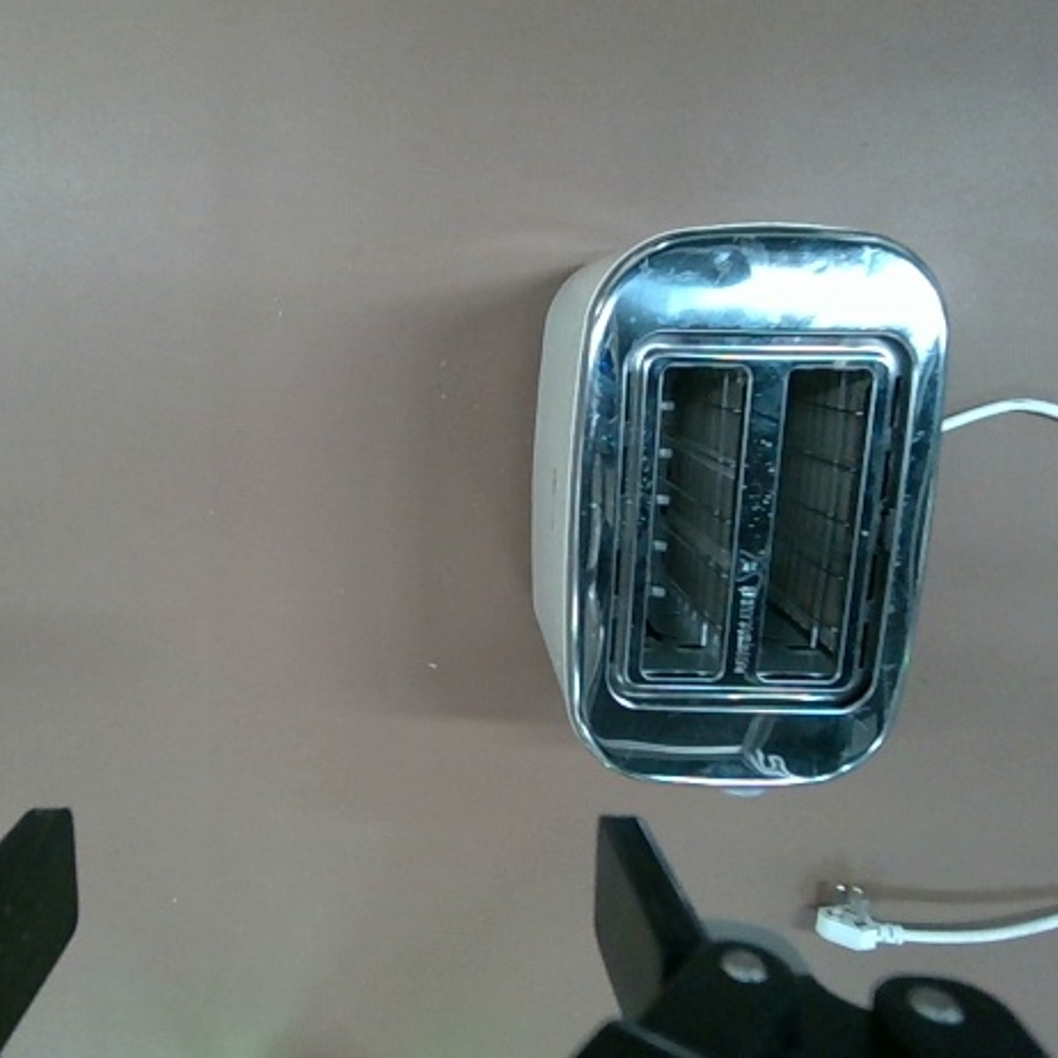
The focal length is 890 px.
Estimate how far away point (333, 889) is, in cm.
62.3
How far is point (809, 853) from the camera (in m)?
0.604
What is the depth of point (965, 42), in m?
0.505
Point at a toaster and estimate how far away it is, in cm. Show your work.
Pixel: (745, 376)
Endpoints: (716, 783), (751, 225)
Apparent size = sqrt((751 - 716)^2 + (783 - 225)^2) = 559 px
Actual size: about 24.5 cm
Depth = focal length * actual size / apparent size = 890 * 24.5 / 559 = 39.0 cm
